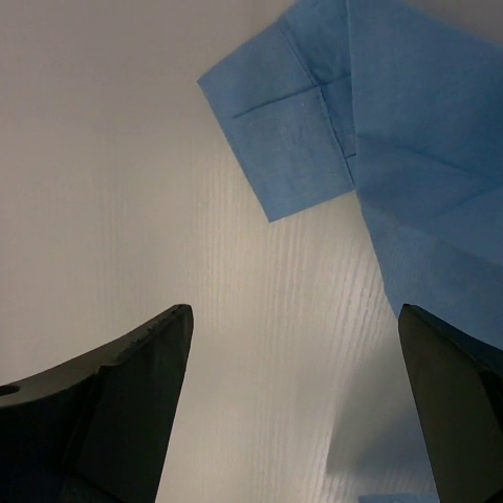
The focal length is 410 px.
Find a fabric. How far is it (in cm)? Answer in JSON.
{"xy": [483, 159], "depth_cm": 20.7}
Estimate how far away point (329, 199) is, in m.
0.248
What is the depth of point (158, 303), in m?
0.299
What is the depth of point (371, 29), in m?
0.203
